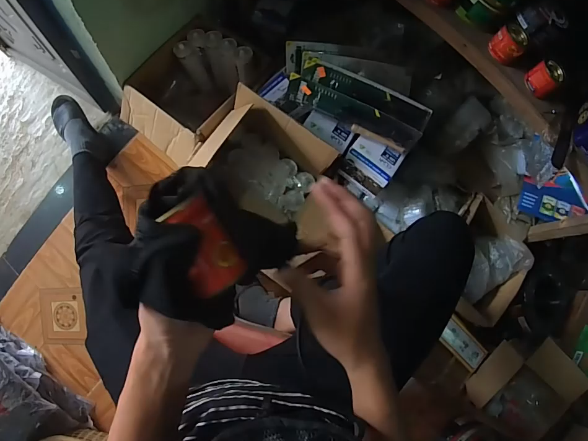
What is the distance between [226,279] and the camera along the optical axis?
0.267 meters

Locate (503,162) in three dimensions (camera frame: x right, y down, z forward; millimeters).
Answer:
(566, -161, 906)

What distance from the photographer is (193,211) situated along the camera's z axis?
0.256 metres

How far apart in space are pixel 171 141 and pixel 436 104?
661mm

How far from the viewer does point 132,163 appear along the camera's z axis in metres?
1.060

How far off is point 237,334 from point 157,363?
0.297 meters

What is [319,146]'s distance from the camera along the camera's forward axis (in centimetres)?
74.4

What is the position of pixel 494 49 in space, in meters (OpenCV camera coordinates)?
(0.370, -0.308, 0.569)

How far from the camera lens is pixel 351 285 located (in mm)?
306

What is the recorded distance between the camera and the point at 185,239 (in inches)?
9.70

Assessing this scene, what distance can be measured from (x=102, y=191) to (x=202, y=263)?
2.356 feet

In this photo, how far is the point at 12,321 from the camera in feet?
2.889

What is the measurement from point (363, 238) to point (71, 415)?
0.969 meters

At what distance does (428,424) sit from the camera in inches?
41.90

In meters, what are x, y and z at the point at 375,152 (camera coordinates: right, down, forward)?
(0.170, -0.141, 0.770)

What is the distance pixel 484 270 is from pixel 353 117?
0.569 metres

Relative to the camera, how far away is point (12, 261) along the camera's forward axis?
90.8 cm

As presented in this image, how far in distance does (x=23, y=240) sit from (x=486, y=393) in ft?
4.620
